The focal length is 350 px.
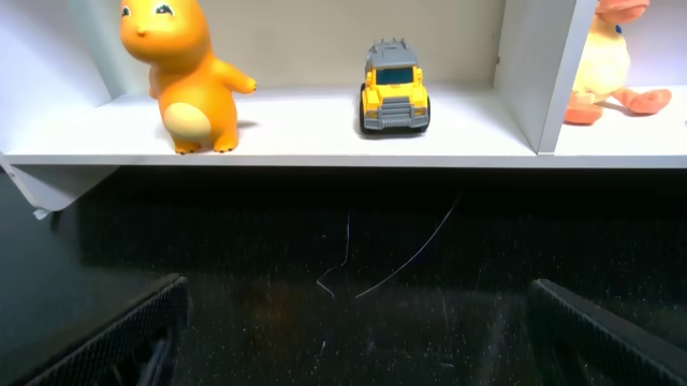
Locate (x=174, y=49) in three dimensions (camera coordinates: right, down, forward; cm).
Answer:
(-12.3, -11.0, 26.4)

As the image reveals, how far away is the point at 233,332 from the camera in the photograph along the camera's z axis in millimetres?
271

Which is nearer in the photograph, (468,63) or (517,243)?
(517,243)

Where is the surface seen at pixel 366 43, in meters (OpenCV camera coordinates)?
(0.038, -0.187, 0.429)

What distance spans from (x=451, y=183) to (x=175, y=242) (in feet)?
1.071

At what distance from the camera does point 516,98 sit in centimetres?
33.1

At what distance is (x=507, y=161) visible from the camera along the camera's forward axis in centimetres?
28.6

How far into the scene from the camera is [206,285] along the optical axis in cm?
31.6

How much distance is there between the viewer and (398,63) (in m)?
0.299

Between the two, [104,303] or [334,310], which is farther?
[104,303]

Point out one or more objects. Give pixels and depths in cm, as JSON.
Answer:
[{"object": "divider", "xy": [532, 74], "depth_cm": 29.6}]

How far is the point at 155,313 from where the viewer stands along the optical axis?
0.083m

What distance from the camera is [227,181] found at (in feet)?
1.575

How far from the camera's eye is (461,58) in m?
0.422

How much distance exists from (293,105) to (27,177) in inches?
12.66

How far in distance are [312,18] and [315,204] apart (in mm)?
227

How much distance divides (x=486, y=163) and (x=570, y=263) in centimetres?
11.8
